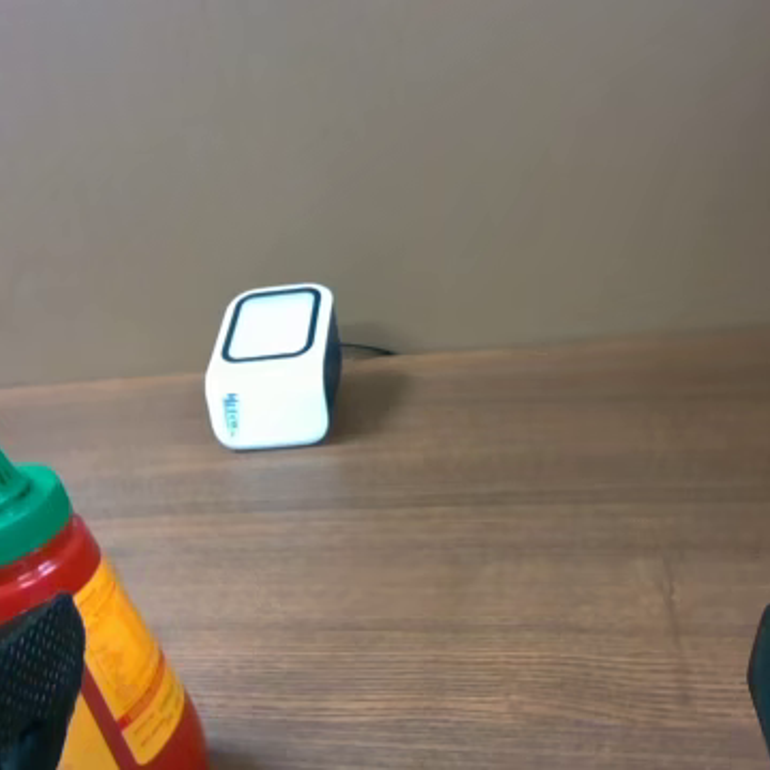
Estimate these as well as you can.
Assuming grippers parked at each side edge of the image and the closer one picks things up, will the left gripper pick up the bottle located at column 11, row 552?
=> Yes.
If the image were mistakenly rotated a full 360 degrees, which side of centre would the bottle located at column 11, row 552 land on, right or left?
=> Left.
